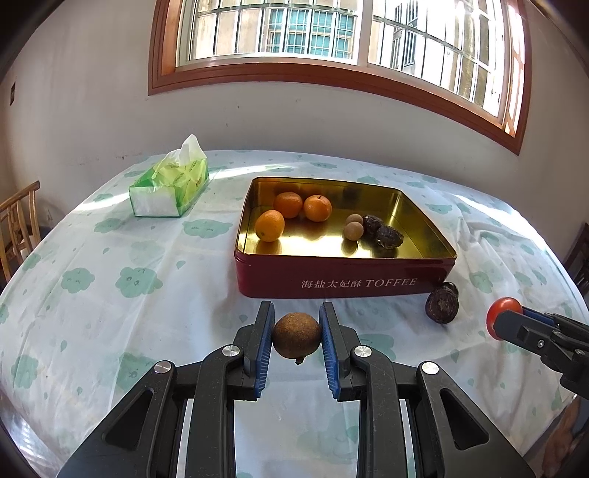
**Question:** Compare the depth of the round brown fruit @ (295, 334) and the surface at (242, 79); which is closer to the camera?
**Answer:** the round brown fruit @ (295, 334)

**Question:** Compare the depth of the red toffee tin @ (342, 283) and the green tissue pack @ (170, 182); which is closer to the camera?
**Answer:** the red toffee tin

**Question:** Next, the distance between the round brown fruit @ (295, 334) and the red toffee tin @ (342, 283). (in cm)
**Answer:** 11.0cm

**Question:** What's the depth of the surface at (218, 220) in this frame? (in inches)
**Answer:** 12.0in

